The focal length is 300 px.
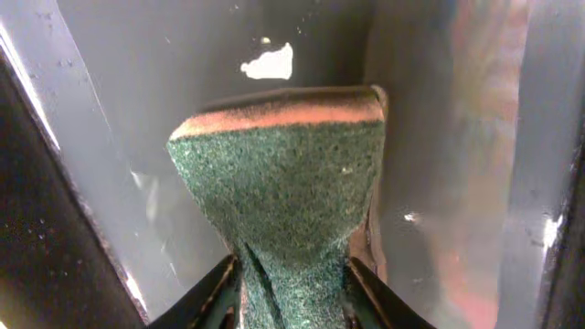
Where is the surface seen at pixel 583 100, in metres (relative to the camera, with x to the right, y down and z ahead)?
(0.082, -0.018, 0.082)

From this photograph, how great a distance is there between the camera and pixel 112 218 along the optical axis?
114 mm

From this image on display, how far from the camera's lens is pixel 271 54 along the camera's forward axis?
0.09 metres

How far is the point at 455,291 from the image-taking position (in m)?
0.12

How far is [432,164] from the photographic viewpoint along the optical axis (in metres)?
0.10

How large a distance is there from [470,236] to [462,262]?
0.01 metres

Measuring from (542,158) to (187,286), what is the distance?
0.453 ft

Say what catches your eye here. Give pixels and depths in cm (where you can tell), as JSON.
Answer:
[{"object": "sponge", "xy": [284, 174]}, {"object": "black tray", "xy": [128, 109], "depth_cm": 9.6}]

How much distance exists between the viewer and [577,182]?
91mm

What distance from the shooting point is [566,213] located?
0.10m

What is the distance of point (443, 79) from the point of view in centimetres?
8.5

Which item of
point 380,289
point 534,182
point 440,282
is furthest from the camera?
point 440,282

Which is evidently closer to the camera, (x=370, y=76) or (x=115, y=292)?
(x=370, y=76)

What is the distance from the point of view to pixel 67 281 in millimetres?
107

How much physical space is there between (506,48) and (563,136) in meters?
0.03

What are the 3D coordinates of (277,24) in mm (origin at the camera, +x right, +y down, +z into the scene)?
(-3, -39, 83)

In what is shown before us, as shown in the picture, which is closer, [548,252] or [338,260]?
[338,260]

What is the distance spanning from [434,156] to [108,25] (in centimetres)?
10.7
